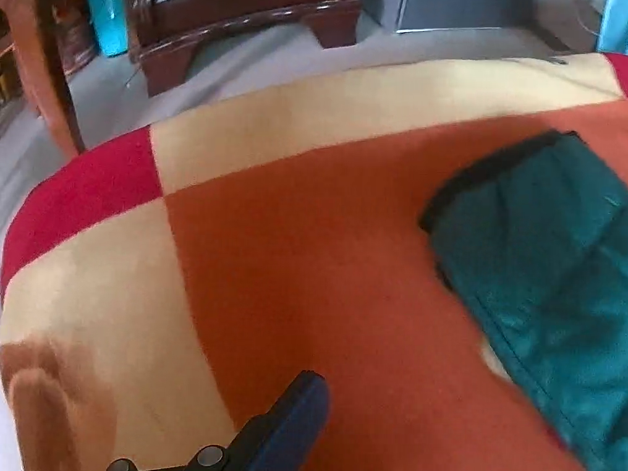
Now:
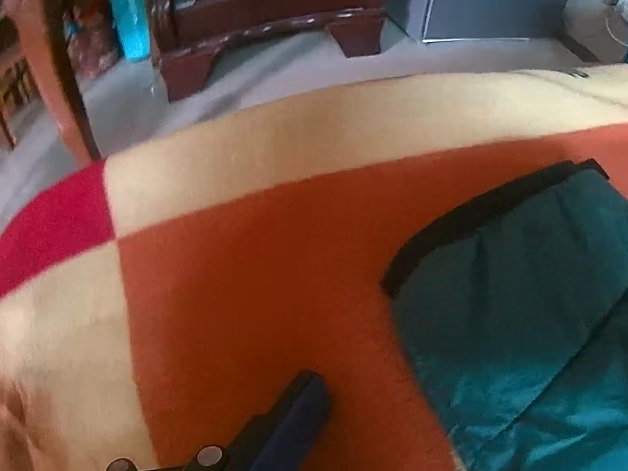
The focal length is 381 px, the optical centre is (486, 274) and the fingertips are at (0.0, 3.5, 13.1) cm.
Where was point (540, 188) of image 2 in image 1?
[537, 148]
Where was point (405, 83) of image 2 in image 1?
[402, 67]
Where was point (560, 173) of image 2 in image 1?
[549, 139]
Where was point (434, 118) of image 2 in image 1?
[436, 96]
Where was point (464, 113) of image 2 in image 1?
[462, 92]
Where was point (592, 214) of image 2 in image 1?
[578, 169]
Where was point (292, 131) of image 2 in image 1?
[308, 106]
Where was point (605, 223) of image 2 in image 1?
[588, 176]
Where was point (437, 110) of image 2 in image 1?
[439, 90]
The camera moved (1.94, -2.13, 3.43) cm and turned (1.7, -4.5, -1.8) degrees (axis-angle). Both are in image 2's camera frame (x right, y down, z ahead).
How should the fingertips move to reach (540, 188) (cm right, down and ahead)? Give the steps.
In image 1: (537, 148)
Lens distortion: small
With the camera's turn undone = (537, 148) rotated by (-1.7, 4.5, 1.8) degrees = (571, 161)
Shift in x = 571 - 540 = 31 px
Pixels from centre = 571 - 486 = 85 px
Depth = (focal length * move right - pixels from centre * move ahead) / shift = (381 * 1.94 - 85 * 3.43) / 31 = (739.14 - 291.55) / 31 = 447.59 / 31 = 14.4 cm
Right of the camera = (x - centre x) * depth / focal length = (540 - 486) * 14.4 / 381 = 2.0 cm
Down from the camera = (y - centre y) * depth / focal length = (188 - 274) * 14.4 / 381 = -3.3 cm
Offset = (right, down, depth) - fingertips = (2.0, -3.3, 14.4) - (0.0, 3.5, 13.1) = (2.0, -6.8, 1.3) cm
Between the fingers? no
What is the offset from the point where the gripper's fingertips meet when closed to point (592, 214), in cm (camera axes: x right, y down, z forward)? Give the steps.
In image 1: (578, 169)
Lens distortion: too large to triangulate
Estimated depth: about 13.6 cm
Right of the camera = (x - centre x) * depth / focal length = (592 - 486) * 13.6 / 381 = 3.8 cm
Down from the camera = (y - centre y) * depth / focal length = (214 - 274) * 13.6 / 381 = -2.1 cm
Offset = (right, down, depth) - fingertips = (3.8, -2.1, 13.6) - (0.0, 3.5, 13.1) = (3.8, -5.6, 0.5) cm
Between the fingers? no
